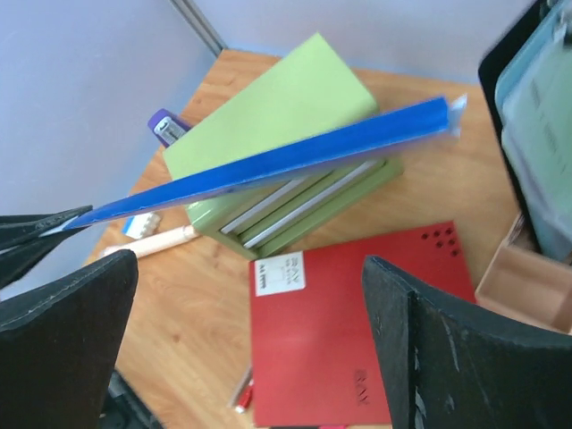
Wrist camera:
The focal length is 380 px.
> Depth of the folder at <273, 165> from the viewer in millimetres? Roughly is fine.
The folder at <273, 165> sits 168 millimeters from the camera.
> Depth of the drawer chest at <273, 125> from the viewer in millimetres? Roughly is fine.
The drawer chest at <273, 125> sits 494 millimeters from the camera.
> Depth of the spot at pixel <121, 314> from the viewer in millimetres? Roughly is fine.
The spot at pixel <121, 314> sits 130 millimeters from the camera.
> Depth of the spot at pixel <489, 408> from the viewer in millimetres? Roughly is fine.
The spot at pixel <489, 408> sits 67 millimeters from the camera.
